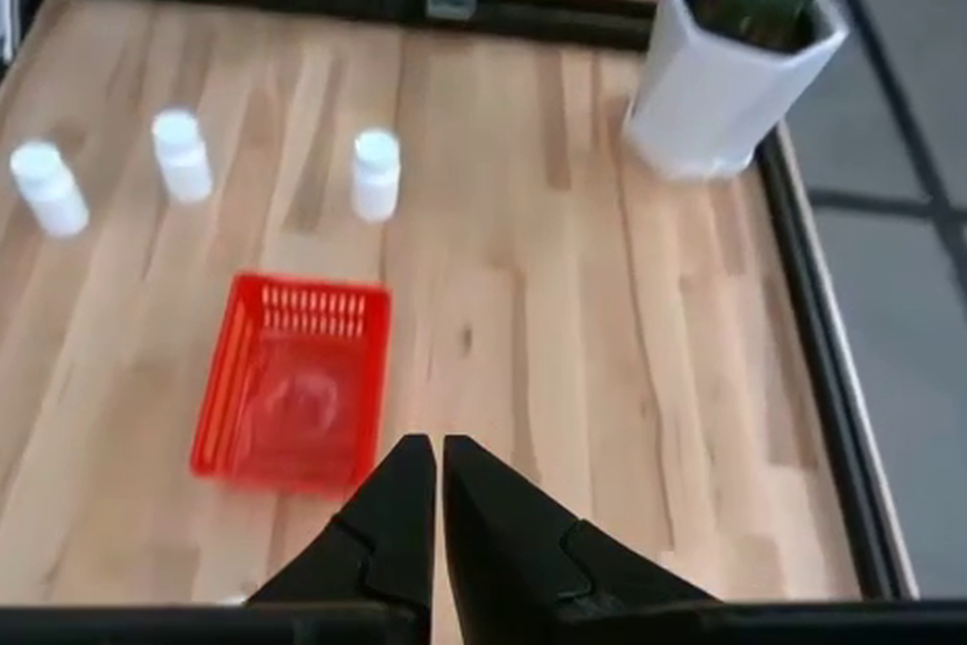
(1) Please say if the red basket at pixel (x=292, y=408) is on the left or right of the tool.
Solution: That's left.
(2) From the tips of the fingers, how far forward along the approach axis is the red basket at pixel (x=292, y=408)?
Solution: 14.0 in in the pointing direction.
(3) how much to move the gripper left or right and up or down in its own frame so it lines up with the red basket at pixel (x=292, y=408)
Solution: Move 3.2 in left and 6.0 in down.
